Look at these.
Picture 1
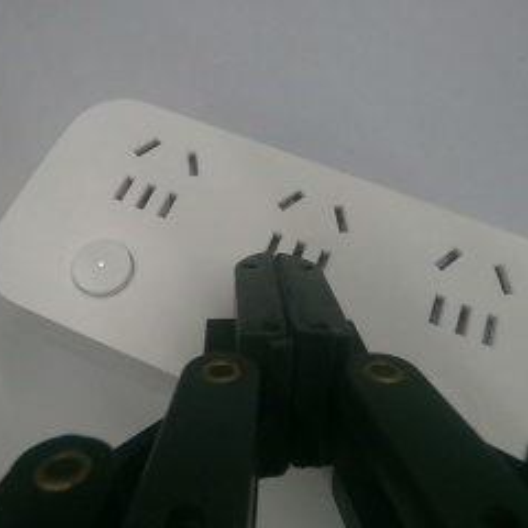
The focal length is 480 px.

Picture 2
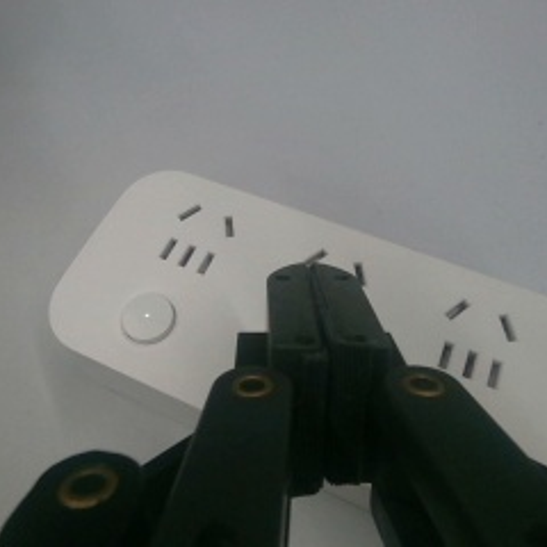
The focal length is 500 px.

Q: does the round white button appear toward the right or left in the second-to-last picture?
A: left
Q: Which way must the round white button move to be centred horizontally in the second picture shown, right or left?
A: right
